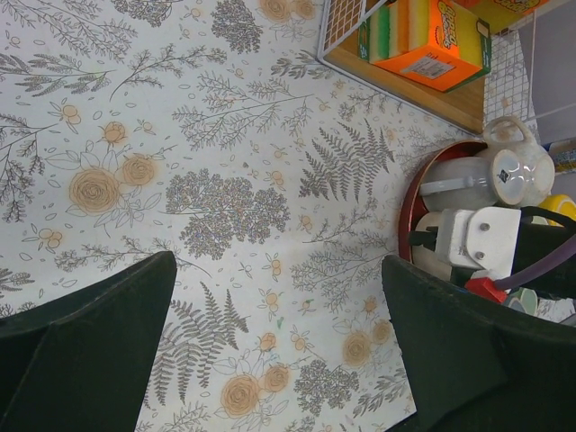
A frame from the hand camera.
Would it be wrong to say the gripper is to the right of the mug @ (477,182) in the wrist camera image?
yes

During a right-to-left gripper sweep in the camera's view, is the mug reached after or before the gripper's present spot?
before

